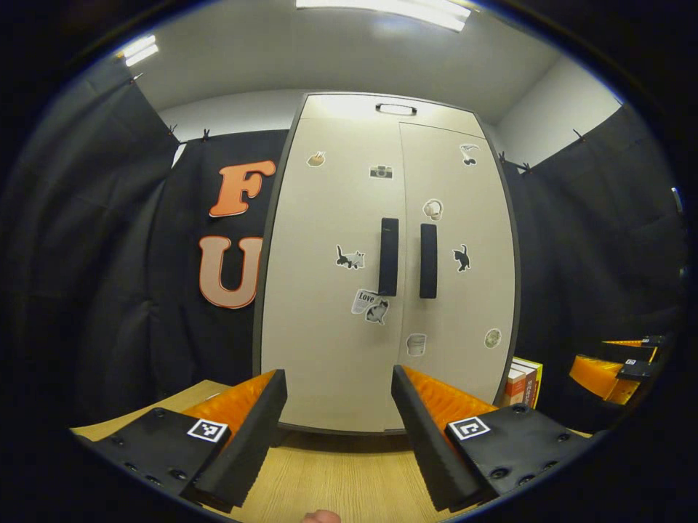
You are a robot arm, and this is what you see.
(1) Looking at this photo, what's the depth of pixel (x=173, y=335)? Use a full sentence.
Solution: The estimated depth of pixel (x=173, y=335) from the camera is 761 mm.
(2) Give me the range from the camera to pixel (x=416, y=310). Use a full sentence.
Solution: The range from the camera to pixel (x=416, y=310) is 384 mm.
(3) Distance of pixel (x=138, y=265) from the lens? Use a full sentence.
Solution: The distance between the camera and pixel (x=138, y=265) comes out to 654 mm.
(4) How far off is pixel (x=263, y=390) from whoever took this picture? Use a full sentence.
Solution: Pixel (x=263, y=390) has a depth from the camera of 109 mm.
(5) Need depth of pixel (x=406, y=250) from the camera. Use a full sentence.
Solution: In this image, the depth of pixel (x=406, y=250) is roughly 401 mm.
(6) Range to pixel (x=499, y=382)? Use a full sentence.
Solution: Pixel (x=499, y=382) appears at a camera distance of 339 mm.
(7) In the actual world, pixel (x=138, y=265) is how far from pixel (x=406, y=250)? Use a full sentence.
Solution: The distance separating pixel (x=138, y=265) and pixel (x=406, y=250) is roughly 984 mm.
